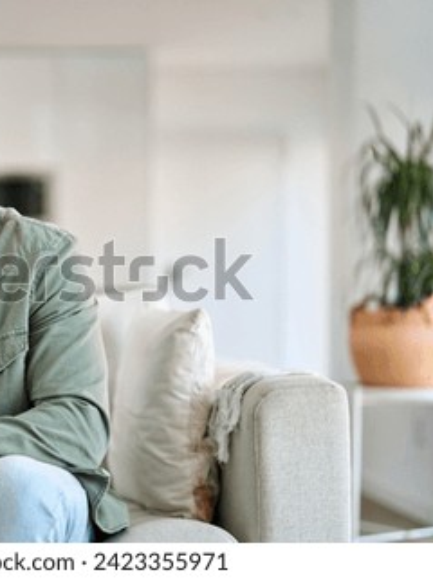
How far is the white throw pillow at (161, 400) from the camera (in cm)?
286.1
